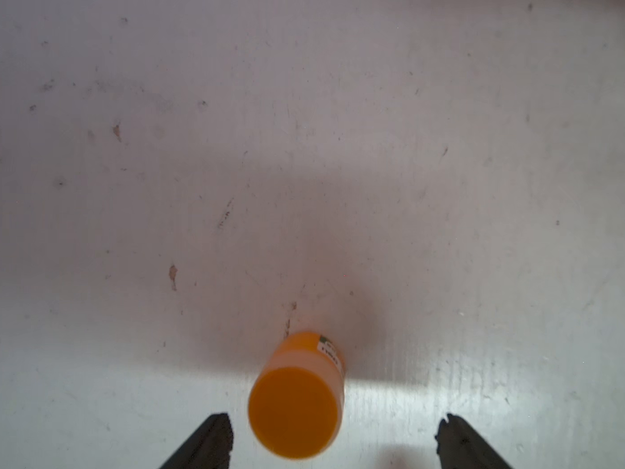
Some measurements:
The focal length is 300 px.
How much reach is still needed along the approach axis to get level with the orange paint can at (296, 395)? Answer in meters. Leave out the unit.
0.011
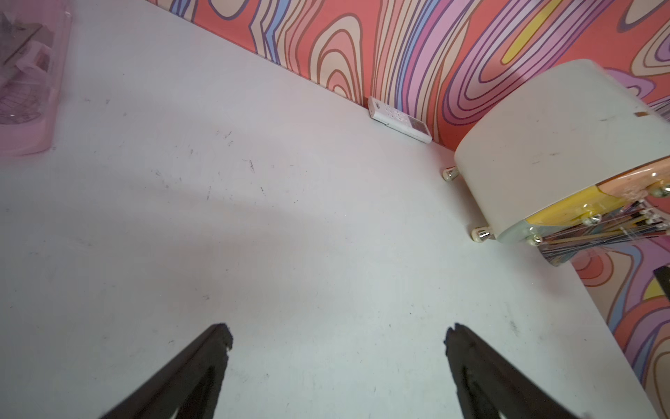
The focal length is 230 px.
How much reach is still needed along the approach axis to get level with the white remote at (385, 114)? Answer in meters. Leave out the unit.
0.412
